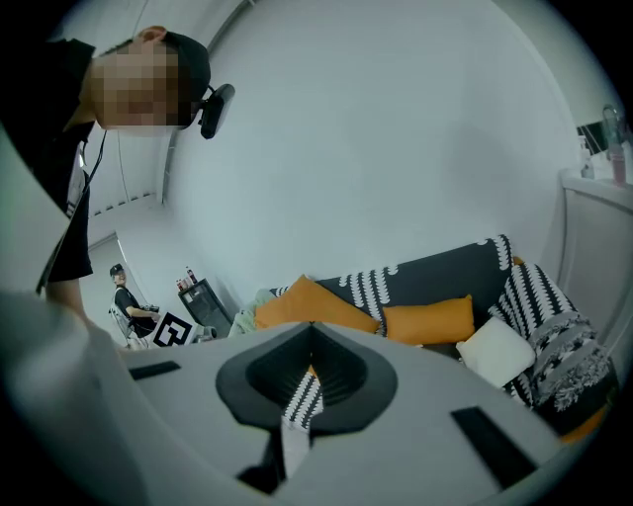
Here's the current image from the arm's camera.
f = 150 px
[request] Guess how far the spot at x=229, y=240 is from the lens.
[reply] roughly 130.0 centimetres
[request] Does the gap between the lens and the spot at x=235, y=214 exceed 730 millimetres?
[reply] yes
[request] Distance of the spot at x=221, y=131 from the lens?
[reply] roughly 84.3 centimetres
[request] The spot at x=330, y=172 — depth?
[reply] roughly 63.0 centimetres
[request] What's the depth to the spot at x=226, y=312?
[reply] roughly 160.7 centimetres
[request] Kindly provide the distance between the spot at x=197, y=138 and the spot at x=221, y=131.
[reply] roughly 48.0 centimetres
